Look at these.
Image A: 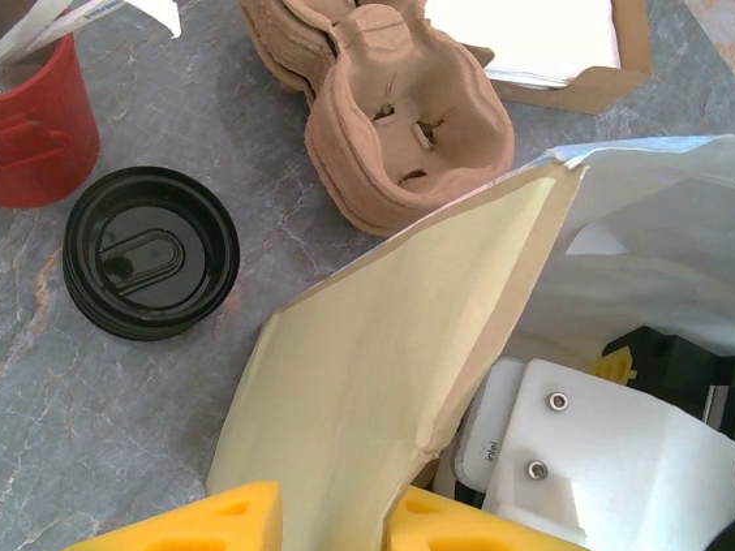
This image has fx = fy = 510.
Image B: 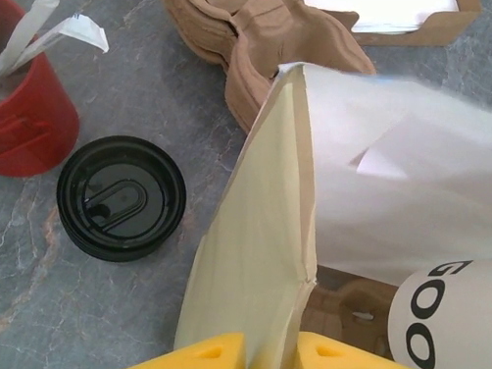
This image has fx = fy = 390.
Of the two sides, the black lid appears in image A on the left.
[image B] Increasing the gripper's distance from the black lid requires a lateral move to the right.
